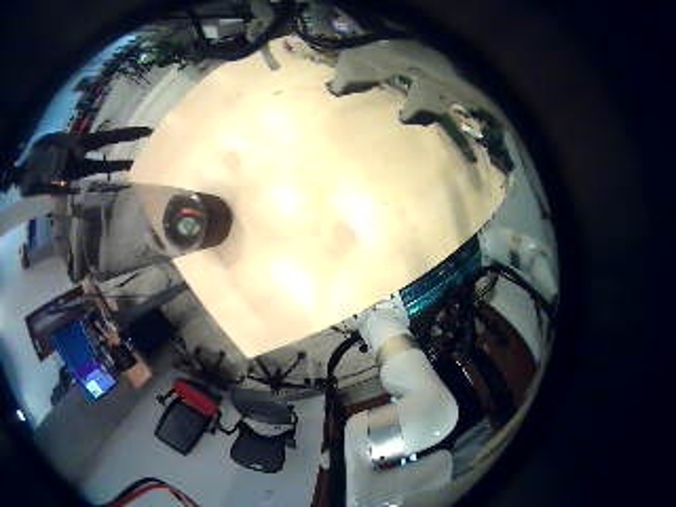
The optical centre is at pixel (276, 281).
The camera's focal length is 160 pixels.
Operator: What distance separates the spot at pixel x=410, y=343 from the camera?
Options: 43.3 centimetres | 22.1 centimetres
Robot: 22.1 centimetres
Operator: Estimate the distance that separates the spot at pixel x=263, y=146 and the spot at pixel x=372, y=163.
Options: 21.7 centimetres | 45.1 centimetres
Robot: 21.7 centimetres
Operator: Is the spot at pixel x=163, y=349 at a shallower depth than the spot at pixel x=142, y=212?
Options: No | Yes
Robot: No
